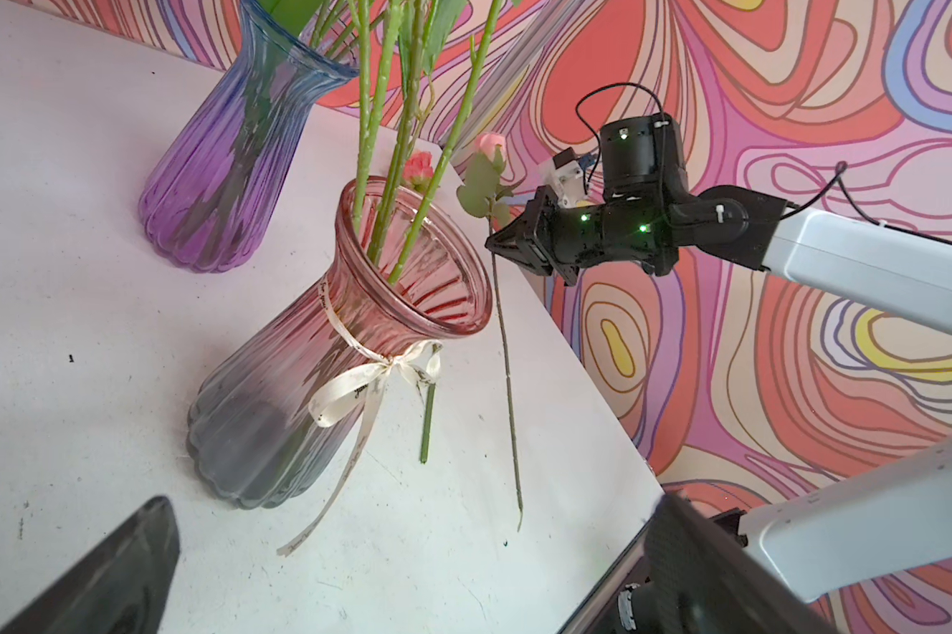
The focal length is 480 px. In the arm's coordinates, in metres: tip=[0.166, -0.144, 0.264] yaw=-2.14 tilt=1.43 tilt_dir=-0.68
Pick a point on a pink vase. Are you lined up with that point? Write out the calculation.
Pink vase: at (262, 449)
Spot straight below the gripper: below the picture
Gap right in the picture ≈ 0.032 m
Gap up in the picture ≈ 0.121 m
Picture right, in the arm's axes = (cos(yaw), sin(yaw)) = (cos(-2.14), sin(-2.14)) = (-0.539, -0.842)
Picture up, in the arm's axes = (-sin(yaw), cos(yaw)) = (0.842, -0.539)
Move = gap right · picture right + gap up · picture up = 0.032 · (-0.539, -0.842) + 0.121 · (0.842, -0.539) = (0.085, -0.092) m
Goal = tip + move = (0.166, -0.144) + (0.085, -0.092) = (0.251, -0.236) m
Distance to move = √(0.085² + (-0.092)²) = 0.125 m
Lined up (within 0.02 m)? 0.125 ≥ 0.02, so no
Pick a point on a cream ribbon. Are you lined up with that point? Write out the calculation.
Cream ribbon: at (358, 383)
Spot straight below the gripper: below the picture
Gap right in the picture ≈ 0.044 m
Gap up in the picture ≈ 0.120 m
Picture right, in the arm's axes = (cos(yaw), sin(yaw)) = (cos(-2.14), sin(-2.14)) = (-0.539, -0.842)
Picture up, in the arm's axes = (-sin(yaw), cos(yaw)) = (0.842, -0.539)
Move = gap right · picture right + gap up · picture up = 0.044 · (-0.539, -0.842) + 0.120 · (0.842, -0.539) = (0.077, -0.102) m
Goal = tip + move = (0.166, -0.144) + (0.077, -0.102) = (0.243, -0.246) m
Distance to move = √(0.077² + (-0.102)²) = 0.128 m
Lined up (within 0.02 m)? 0.128 ≥ 0.02, so no
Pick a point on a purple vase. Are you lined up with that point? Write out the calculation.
Purple vase: at (214, 186)
Spot straight below the gripper: below the picture
Gap right in the picture ≈ -0.064 m
Gap up in the picture ≈ 0.291 m
Picture right, in the arm's axes = (cos(yaw), sin(yaw)) = (cos(-2.14), sin(-2.14)) = (-0.539, -0.842)
Picture up, in the arm's axes = (-sin(yaw), cos(yaw)) = (0.842, -0.539)
Move = gap right · picture right + gap up · picture up = -0.064 · (-0.539, -0.842) + 0.291 · (0.842, -0.539) = (0.280, -0.103) m
Goal = tip + move = (0.166, -0.144) + (0.280, -0.103) = (0.446, -0.247) m
Distance to move = √(0.280² + (-0.103)²) = 0.298 m
Lined up (within 0.02 m)? 0.298 ≥ 0.02, so no
